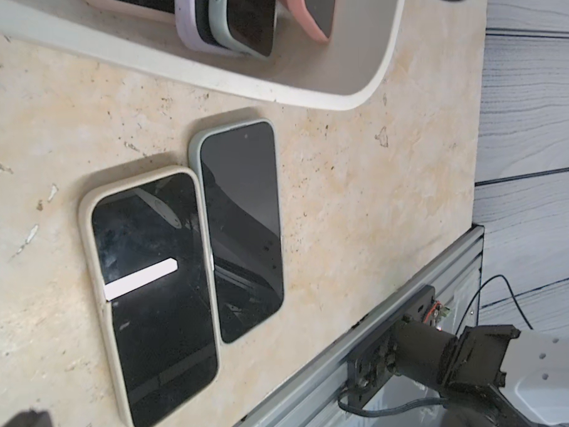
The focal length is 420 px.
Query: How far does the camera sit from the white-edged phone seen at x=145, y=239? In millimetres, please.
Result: 242 millimetres
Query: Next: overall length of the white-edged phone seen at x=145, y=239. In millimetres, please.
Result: 146 millimetres
